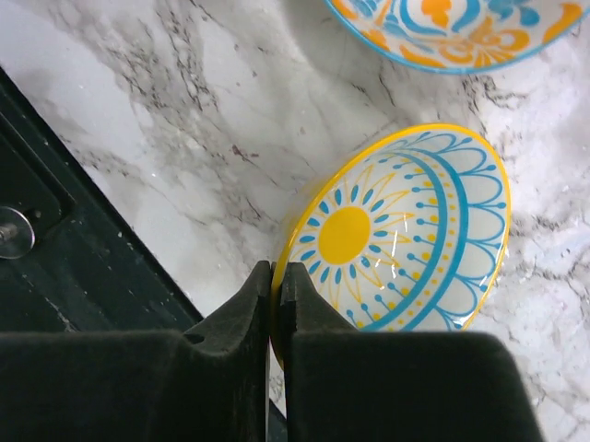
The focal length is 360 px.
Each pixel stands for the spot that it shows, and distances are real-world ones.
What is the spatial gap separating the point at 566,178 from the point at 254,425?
21.6 cm

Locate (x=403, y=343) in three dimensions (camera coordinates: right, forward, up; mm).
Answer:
(10, 34, -11)

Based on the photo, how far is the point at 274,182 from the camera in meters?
0.195

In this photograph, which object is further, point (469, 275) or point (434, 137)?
point (469, 275)

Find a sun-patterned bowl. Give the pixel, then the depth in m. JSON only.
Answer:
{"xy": [406, 235], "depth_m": 0.195}

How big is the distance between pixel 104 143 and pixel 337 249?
13.2cm

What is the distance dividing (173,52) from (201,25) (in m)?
0.019

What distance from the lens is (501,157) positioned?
0.644ft

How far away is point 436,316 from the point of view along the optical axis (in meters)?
0.187

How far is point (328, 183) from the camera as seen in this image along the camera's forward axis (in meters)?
0.121

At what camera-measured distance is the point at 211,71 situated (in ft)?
0.581

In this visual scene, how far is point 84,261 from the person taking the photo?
0.672 feet

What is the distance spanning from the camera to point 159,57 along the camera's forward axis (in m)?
0.174

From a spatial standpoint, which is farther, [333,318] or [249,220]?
[249,220]

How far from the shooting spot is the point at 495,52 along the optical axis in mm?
133

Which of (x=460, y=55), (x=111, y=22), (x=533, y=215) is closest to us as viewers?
(x=460, y=55)

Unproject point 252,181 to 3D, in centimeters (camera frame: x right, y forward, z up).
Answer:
(-2.4, 19.5, 2.2)

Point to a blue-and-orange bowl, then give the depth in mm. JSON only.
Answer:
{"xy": [452, 23], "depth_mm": 159}

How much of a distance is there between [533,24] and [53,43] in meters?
0.208
